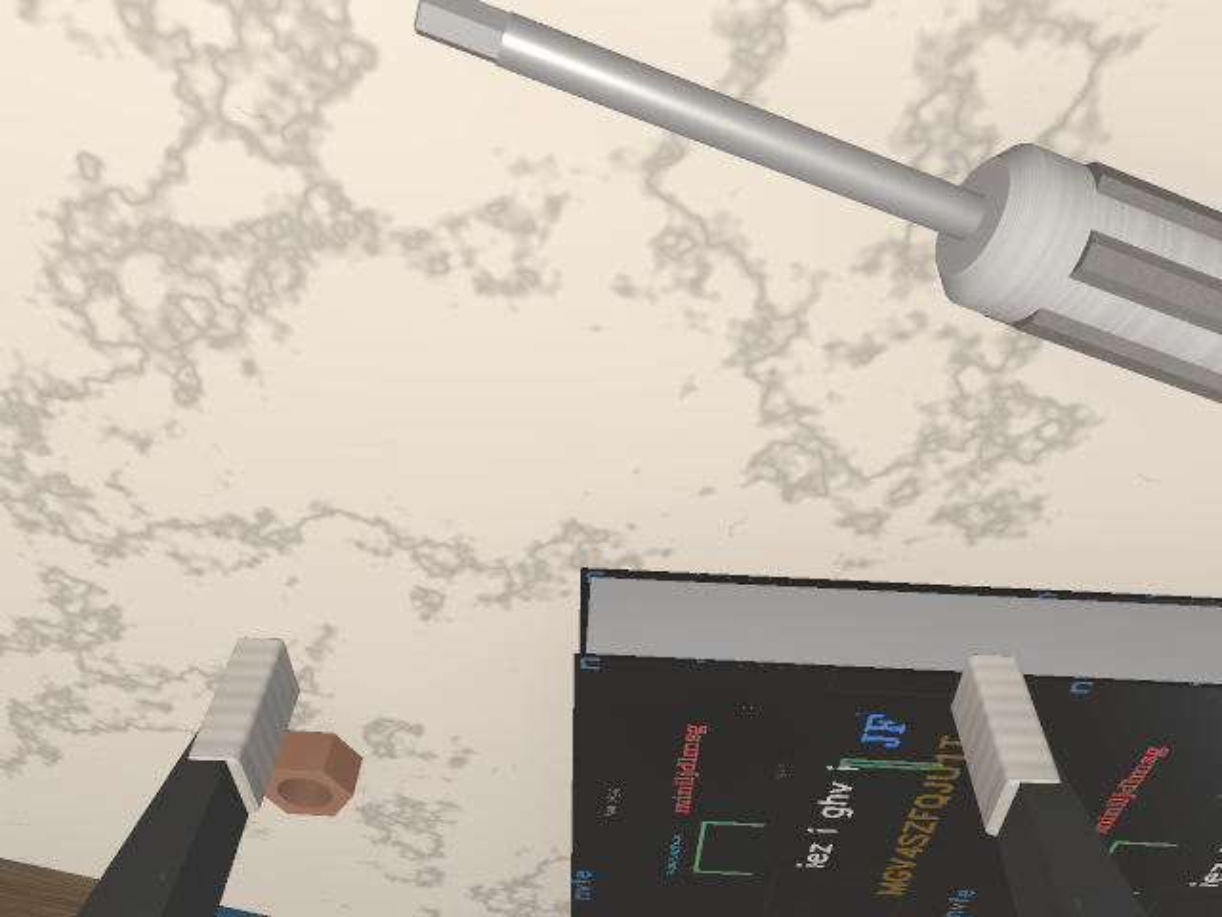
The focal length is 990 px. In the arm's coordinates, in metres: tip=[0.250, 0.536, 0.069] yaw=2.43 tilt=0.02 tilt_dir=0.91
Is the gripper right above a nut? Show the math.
Nut: pixel (317, 765)
Going straight down, the gripper lands at: (627, 507)
Gap right in the picture ≈ -0.069 m
Gap up in the picture ≈ -0.074 m
Picture right, in the arm's axes = (cos(yaw), sin(yaw)) = (cos(2.43), sin(2.43)) = (-0.757, 0.653)
Picture up, in the arm's axes = (-sin(yaw), cos(yaw)) = (-0.653, -0.757)
Move = gap right × picture right + gap up × picture up = -0.069 × (-0.757, 0.653) + (-0.074) × (-0.653, -0.757) = (0.101, 0.011) m
Target = tip + move = (0.250, 0.536) + (0.101, 0.011) = (0.351, 0.547) m
Distance to move = √(0.101² + 0.011²) = 0.102 m
Lined up (within 0.02 m)? 0.102 ≥ 0.02, so no
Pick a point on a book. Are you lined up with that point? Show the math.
Book: pixel (856, 747)
Going straight down, the gripper lands at: (627, 507)
Gap right in the picture ≈ 0.044 m
Gap up in the picture ≈ -0.042 m
Picture right, in the arm's axes = (cos(yaw), sin(yaw)) = (cos(2.43), sin(2.43)) = (-0.757, 0.653)
Picture up, in the arm's axes = (-sin(yaw), cos(yaw)) = (-0.653, -0.757)
Move = gap right × picture right + gap up × picture up = 0.044 × (-0.757, 0.653) + (-0.042) × (-0.653, -0.757) = (-0.006, 0.061) m
Target = tip + move = (0.250, 0.536) + (-0.006, 0.061) = (0.244, 0.597) m
Distance to move = √((-0.006)² + 0.061²) = 0.061 m
Lined up (within 0.02 m)? 0.061 ≥ 0.02, so no
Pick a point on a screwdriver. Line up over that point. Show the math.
Screwdriver: pixel (1003, 235)
Going straight down, the gripper lands at: (627, 507)
Gap right in the picture ≈ 0.046 m
Gap up in the picture ≈ 0.065 m
Picture right, in the arm's axes = (cos(yaw), sin(yaw)) = (cos(2.43), sin(2.43)) = (-0.757, 0.653)
Picture up, in the arm's axes = (-sin(yaw), cos(yaw)) = (-0.653, -0.757)
Move = gap right × picture right + gap up × picture up = 0.046 × (-0.757, 0.653) + 0.065 × (-0.653, -0.757) = (-0.077, -0.019) m
Target = tip + move = (0.250, 0.536) + (-0.077, -0.019) = (0.173, 0.517) m
Distance to move = √((-0.077)² + (-0.019)²) = 0.079 m
Lined up before the move (within 0.02 m)? 0.079 ≥ 0.02, so no
